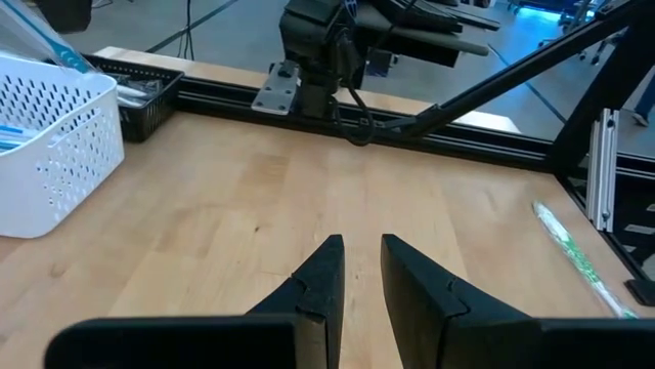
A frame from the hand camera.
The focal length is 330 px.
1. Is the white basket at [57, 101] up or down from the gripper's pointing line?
up
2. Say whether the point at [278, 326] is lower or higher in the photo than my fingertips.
lower
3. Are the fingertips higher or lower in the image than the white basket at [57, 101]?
lower
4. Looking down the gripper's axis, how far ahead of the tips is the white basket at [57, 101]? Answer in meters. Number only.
0.237
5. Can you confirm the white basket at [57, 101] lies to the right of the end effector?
no
